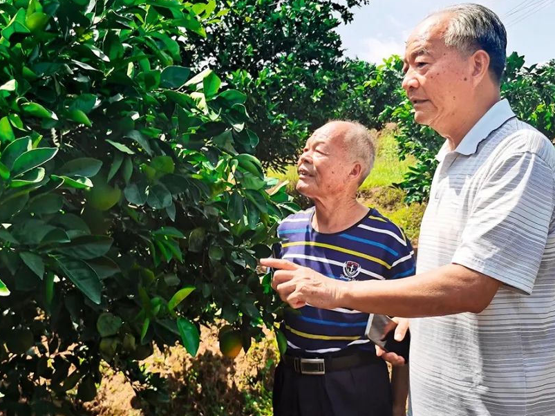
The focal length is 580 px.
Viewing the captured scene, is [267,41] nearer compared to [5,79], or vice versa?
[5,79]

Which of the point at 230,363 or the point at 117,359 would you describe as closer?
the point at 117,359

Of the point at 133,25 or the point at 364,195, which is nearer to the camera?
the point at 133,25

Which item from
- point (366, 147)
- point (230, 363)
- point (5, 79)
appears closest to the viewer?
point (5, 79)

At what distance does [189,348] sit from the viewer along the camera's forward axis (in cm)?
128

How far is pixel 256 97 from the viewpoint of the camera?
7.16 m

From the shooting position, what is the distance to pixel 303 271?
5.17 feet

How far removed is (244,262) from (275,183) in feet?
0.81

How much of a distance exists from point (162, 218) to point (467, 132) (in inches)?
33.3

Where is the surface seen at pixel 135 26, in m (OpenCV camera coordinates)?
(-0.34, -0.44, 1.39)

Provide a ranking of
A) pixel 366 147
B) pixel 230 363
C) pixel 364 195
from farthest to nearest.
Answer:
pixel 364 195
pixel 230 363
pixel 366 147

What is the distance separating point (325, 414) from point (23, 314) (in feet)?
3.24

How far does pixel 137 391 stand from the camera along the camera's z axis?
6.65 ft

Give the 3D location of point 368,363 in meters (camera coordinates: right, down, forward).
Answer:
(0.30, 0.52, 1.93)

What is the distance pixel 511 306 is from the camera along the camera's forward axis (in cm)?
143

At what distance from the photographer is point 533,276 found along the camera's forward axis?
4.43 ft

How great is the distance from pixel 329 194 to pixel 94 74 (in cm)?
93

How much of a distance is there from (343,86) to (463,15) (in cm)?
691

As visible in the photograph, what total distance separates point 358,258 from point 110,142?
3.28 feet

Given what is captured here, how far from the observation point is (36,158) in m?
1.03

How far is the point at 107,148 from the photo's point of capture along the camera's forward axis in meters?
1.37

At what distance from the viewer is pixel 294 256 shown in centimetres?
200

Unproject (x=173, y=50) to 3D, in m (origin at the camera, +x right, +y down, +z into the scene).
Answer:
(-0.27, -0.42, 1.52)
